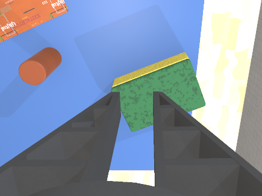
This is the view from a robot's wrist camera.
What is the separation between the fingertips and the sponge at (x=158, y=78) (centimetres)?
approx. 12.6 centimetres
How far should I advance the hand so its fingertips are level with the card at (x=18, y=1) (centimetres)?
approx. 14.5 centimetres
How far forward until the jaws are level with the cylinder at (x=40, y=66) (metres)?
approx. 0.099 metres
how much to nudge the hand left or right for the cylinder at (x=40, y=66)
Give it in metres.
0.094 metres to the left
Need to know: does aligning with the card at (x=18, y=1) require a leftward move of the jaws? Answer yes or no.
yes
